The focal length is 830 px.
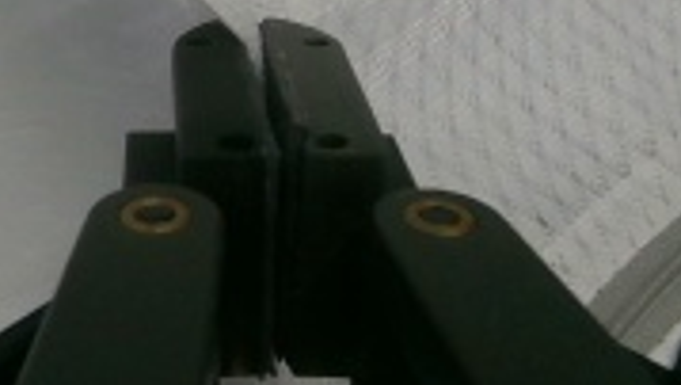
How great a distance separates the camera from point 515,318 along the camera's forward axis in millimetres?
68

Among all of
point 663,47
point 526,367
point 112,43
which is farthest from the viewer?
point 663,47

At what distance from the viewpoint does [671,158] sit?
0.525 feet

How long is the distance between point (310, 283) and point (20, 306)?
48 millimetres

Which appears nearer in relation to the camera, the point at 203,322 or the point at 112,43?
the point at 203,322

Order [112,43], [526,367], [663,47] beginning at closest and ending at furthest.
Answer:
[526,367] → [112,43] → [663,47]

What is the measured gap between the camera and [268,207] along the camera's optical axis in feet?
0.274

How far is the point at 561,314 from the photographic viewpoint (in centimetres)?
6.9

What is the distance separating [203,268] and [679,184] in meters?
0.114

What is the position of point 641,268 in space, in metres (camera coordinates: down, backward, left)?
(0.012, -0.147, -0.048)

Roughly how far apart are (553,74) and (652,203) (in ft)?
0.090

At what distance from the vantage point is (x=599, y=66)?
0.529 feet

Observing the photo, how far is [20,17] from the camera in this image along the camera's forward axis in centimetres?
12.0

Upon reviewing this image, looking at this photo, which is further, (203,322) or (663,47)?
(663,47)

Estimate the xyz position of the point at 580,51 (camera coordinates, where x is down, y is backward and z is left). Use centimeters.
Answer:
(-2.6, -16.0, -4.3)

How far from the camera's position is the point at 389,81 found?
0.136m

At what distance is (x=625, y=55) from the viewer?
0.544 ft

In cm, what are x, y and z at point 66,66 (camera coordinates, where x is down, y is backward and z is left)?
(-1.9, -12.1, 4.2)

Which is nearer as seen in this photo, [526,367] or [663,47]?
[526,367]

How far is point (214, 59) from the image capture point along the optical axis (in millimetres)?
96

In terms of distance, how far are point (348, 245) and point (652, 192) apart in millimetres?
88

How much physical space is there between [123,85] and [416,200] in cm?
6.2
